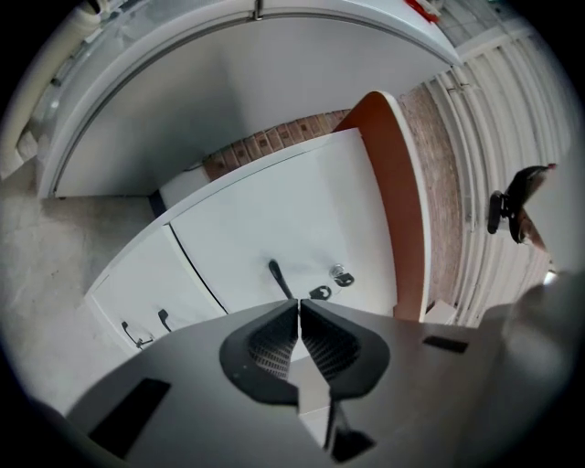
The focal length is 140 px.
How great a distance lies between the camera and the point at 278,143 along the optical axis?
61.2 cm

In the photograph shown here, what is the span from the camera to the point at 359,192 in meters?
0.155

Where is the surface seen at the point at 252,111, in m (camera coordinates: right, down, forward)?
(-0.142, -0.418, 0.371)

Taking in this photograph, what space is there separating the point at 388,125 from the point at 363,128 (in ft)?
0.116

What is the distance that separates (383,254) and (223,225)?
0.711 feet

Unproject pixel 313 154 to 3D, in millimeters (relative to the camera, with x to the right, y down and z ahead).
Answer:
(22, -86, 140)

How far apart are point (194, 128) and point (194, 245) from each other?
436 mm

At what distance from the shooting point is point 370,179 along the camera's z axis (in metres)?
0.154

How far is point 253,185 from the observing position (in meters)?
0.134

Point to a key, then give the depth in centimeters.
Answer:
(342, 273), 17.5 centimeters

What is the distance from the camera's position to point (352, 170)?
14.8 centimetres

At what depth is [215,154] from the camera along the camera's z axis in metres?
0.567

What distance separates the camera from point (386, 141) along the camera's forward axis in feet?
0.397

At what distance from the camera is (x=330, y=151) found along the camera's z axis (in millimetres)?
141

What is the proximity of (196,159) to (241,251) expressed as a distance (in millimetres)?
635

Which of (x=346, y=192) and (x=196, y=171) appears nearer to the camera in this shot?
(x=346, y=192)

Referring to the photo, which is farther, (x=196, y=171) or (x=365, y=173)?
(x=196, y=171)

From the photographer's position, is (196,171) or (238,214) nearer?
(238,214)
